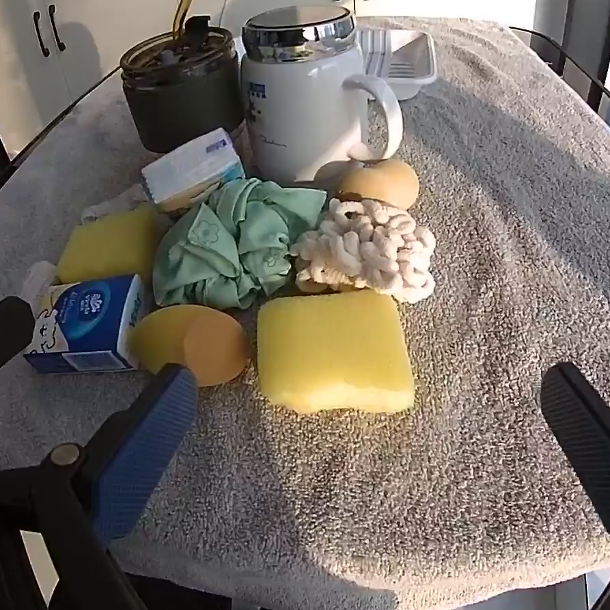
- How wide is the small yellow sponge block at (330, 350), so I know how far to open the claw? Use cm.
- around 6.5cm
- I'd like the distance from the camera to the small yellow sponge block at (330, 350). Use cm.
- around 17.5cm
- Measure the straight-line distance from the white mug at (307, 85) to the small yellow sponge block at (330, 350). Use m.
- around 0.161m
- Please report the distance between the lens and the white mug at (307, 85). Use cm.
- around 24.4cm
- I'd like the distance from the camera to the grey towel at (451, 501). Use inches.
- around 5.8in
